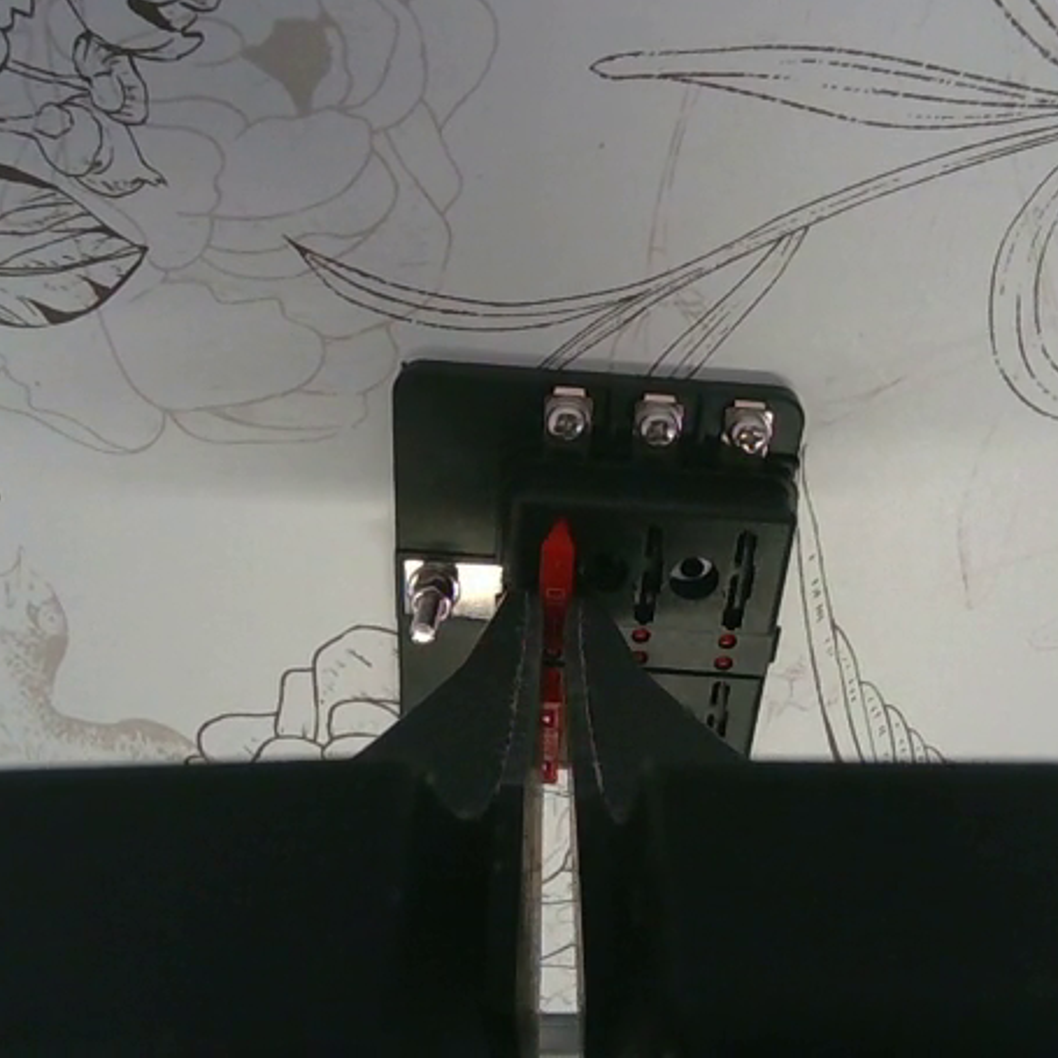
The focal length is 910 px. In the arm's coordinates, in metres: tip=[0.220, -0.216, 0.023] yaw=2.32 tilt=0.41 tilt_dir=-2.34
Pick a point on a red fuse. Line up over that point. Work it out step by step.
Red fuse: pixel (556, 561)
Going straight down, the gripper lands at: (538, 536)
Offset right in the picture ≈ 0.004 m
Offset up in the picture ≈ 0.007 m, ignoring height (the point only appears below the landing spot because of the viewpoint)
Picture right, in the arm's axes = (cos(yaw), sin(yaw)) = (cos(2.32), sin(2.32)) = (-0.681, 0.732)
Picture up, in the arm's axes = (-sin(yaw), cos(yaw)) = (-0.732, -0.681)
Move = offset right * picture right + offset up * picture up = 0.004 * (-0.681, 0.732) + 0.007 * (-0.732, -0.681) = (-0.008, -0.002) m
Goal = tip + move = (0.220, -0.216) + (-0.008, -0.002) = (0.212, -0.218) m
Length of the move = sqrt((-0.008)^2 + (-0.002)^2) = 0.008 m
Already lined up (within 0.02 m)? 0.008 < 0.02, so yes
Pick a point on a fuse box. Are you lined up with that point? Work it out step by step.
Fuse box: pixel (696, 617)
Going straight down, the gripper lands at: (538, 536)
Offset right in the picture ≈ 0.028 m
Offset up in the picture ≈ -0.005 m
Picture right, in the arm's axes = (cos(yaw), sin(yaw)) = (cos(2.32), sin(2.32)) = (-0.681, 0.732)
Picture up, in the arm's axes = (-sin(yaw), cos(yaw)) = (-0.732, -0.681)
Move = offset right * picture right + offset up * picture up = 0.028 * (-0.681, 0.732) + (-0.005) * (-0.732, -0.681) = (-0.015, 0.024) m
Goal = tip + move = (0.220, -0.216) + (-0.015, 0.024) = (0.205, -0.192) m
Length of the move = sqrt((-0.015)^2 + 0.024^2) = 0.028 m
Lined up (within 0.02 m)? 0.028 >= 0.02, so no
